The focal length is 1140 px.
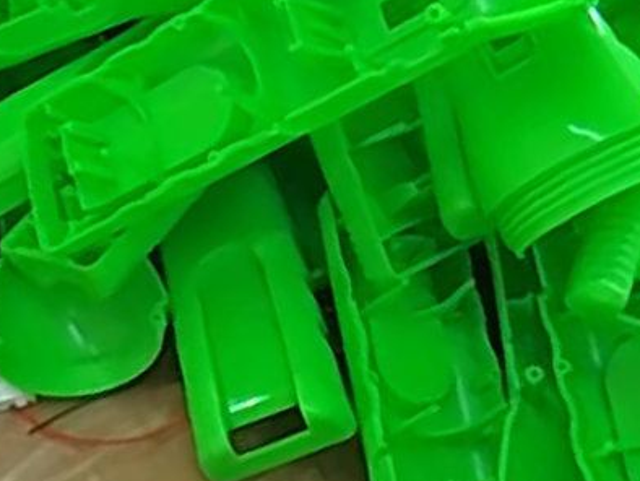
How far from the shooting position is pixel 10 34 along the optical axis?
1.111ft

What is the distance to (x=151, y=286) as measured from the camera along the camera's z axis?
1.074ft

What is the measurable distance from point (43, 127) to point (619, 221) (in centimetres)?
15.5

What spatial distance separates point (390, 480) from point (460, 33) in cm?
11.4

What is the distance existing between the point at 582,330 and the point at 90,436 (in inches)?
5.58

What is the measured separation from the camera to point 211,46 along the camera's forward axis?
291 mm

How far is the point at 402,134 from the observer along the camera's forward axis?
32.2 centimetres

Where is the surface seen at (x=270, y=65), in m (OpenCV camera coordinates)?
(-0.012, -0.042, 0.276)

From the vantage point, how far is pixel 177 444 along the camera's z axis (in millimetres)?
329

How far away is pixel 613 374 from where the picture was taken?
0.284 meters

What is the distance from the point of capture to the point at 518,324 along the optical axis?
304mm

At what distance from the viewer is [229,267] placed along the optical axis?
32.5cm

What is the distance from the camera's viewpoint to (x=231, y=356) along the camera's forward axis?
0.308 m

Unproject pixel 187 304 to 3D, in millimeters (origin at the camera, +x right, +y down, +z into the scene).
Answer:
(-37, 18, 324)

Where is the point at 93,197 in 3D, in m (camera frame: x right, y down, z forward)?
(-0.060, -0.011, 0.301)

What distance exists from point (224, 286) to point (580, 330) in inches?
3.88
